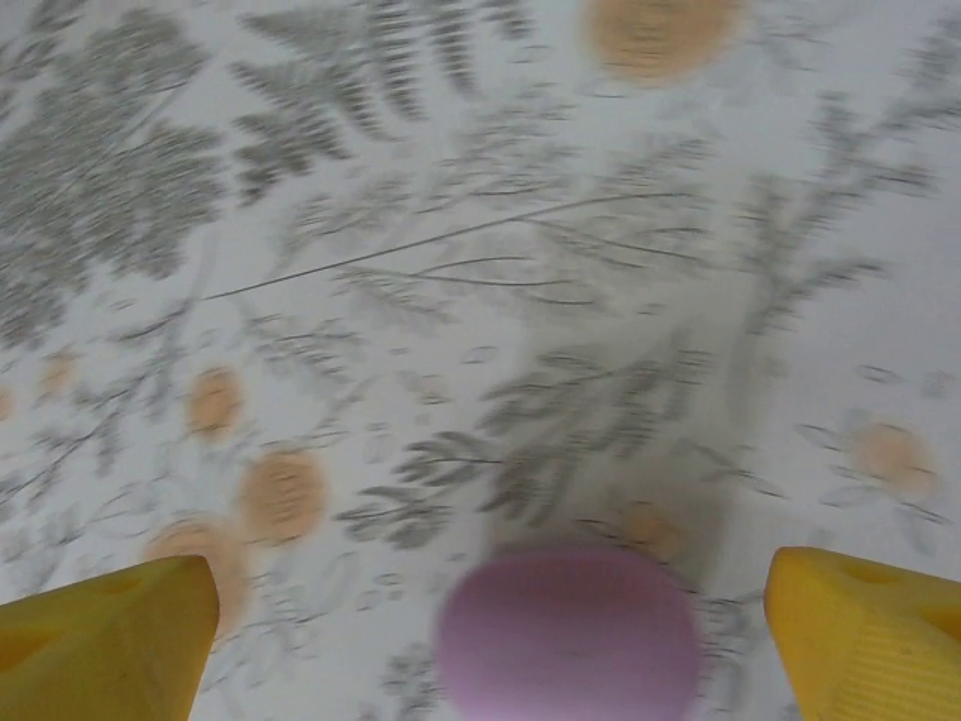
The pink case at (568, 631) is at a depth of 124 millimetres.
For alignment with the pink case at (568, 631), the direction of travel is right.
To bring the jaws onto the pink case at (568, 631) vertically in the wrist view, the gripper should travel 33 millimetres down.
